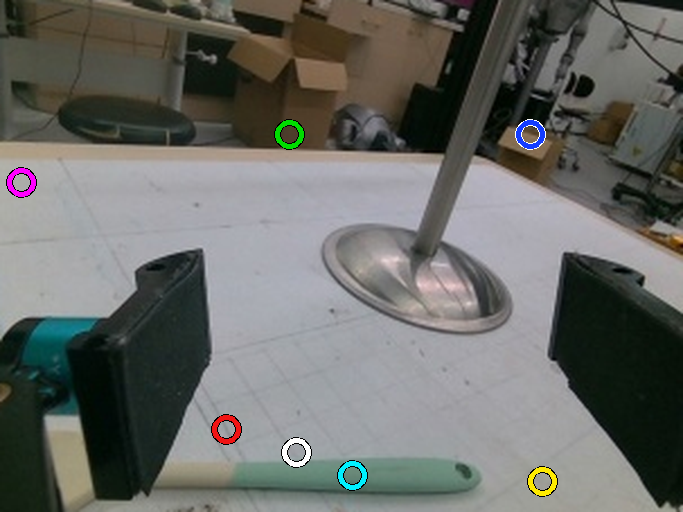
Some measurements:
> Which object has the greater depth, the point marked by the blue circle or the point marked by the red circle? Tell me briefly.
The point marked by the blue circle is further away.
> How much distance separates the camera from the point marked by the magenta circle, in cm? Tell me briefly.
35.4 cm, roughly.
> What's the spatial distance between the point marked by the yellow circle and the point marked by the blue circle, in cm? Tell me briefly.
Roughly 306.3 cm in a straight line.
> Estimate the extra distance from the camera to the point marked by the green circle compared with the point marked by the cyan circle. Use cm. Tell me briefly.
It's 217.4 cm deeper.
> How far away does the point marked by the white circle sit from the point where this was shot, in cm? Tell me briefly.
The camera is 20.9 cm from the point marked by the white circle.
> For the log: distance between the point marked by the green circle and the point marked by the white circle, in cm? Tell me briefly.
Around 228.3 cm.
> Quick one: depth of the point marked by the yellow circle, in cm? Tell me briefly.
About 23.0 cm from the camera.
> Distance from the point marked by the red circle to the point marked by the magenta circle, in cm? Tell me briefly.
Roughly 26.8 cm.
